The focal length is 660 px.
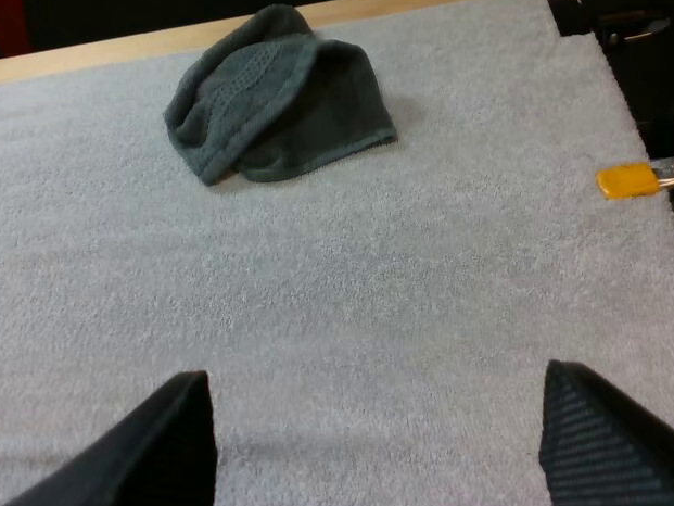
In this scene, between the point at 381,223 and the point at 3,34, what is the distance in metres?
1.039

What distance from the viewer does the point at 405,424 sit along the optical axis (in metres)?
0.366

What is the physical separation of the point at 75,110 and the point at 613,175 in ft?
1.508

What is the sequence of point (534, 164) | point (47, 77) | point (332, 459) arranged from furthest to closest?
point (47, 77), point (534, 164), point (332, 459)

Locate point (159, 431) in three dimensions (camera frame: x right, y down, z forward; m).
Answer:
(-0.024, 0.024, 0.090)

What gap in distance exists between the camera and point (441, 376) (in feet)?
1.251

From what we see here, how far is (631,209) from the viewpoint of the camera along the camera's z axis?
0.432 meters

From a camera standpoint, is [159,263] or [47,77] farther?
[47,77]

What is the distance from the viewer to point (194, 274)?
0.464 meters

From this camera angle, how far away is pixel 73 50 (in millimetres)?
678

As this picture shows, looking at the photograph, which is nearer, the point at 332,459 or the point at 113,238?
the point at 332,459

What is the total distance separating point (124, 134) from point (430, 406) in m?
0.363

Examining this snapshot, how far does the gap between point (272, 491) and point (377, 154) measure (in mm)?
265

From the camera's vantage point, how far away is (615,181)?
44.8 cm

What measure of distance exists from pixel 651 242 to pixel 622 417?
35.4 cm

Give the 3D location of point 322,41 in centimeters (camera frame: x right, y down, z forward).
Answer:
(-1.1, -16.8, 53.1)

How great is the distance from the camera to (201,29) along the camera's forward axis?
663 mm

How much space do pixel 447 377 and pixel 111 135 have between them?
368 millimetres

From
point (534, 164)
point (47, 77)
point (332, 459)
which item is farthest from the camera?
point (47, 77)

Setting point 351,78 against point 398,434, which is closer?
point 398,434

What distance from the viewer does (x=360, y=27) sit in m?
0.624

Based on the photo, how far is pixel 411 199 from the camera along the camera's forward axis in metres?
0.485

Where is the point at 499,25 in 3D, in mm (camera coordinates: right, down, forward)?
(145, -203, 595)
